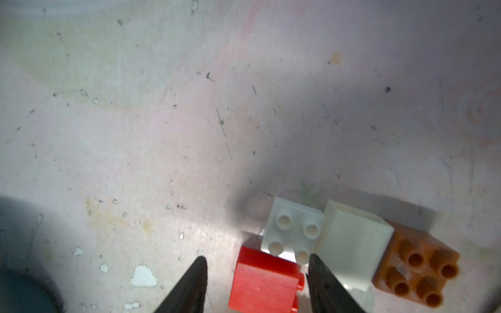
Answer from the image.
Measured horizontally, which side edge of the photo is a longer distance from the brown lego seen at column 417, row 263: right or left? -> Left.
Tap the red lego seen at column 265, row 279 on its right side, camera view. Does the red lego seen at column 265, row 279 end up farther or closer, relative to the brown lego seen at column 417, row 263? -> Farther.
